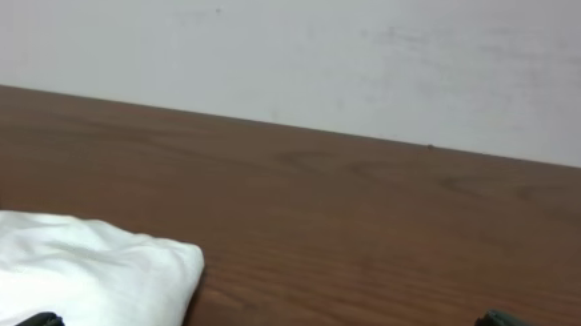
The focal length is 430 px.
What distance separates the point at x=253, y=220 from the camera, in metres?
The point at x=253, y=220 appears at a camera distance of 0.414 m.
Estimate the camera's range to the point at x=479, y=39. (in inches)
The camera sees the point at x=479, y=39 at a depth of 21.3 in.
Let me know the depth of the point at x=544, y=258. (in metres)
The z-distance from the camera to the point at x=544, y=258 is 0.415 m.
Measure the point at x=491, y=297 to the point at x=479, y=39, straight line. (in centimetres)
The estimated distance from the point at x=479, y=39 to the point at x=491, y=297 is 32.5 cm.
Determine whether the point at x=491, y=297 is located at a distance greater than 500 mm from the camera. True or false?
false
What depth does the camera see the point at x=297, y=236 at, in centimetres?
Looking through the camera, the point at x=297, y=236 is about 39.9 cm away.
